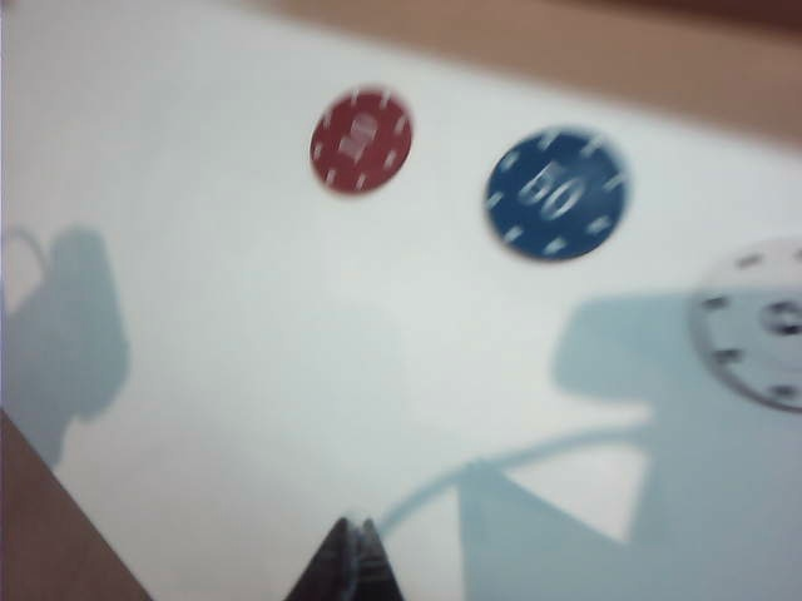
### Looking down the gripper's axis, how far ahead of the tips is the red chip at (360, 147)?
~5.0 inches

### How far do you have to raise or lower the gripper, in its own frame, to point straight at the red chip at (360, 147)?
up: 1.0 inches

